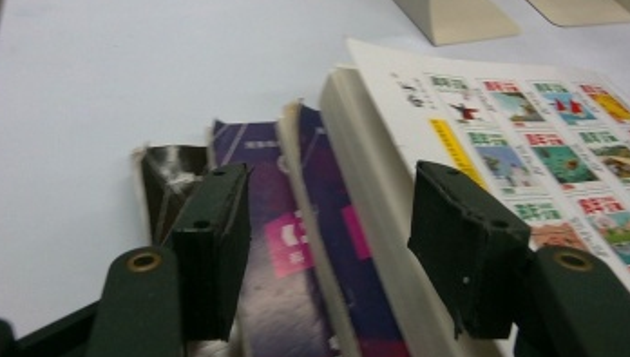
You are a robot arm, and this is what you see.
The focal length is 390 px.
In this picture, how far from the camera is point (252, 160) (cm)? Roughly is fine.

The camera is 19 cm from point (252, 160).

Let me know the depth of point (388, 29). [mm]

297 mm or so.

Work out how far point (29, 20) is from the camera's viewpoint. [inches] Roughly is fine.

That's 10 in.

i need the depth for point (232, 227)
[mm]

Estimated at 79 mm.

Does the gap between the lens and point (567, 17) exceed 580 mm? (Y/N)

N

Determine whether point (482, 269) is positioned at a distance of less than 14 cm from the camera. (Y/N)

Y

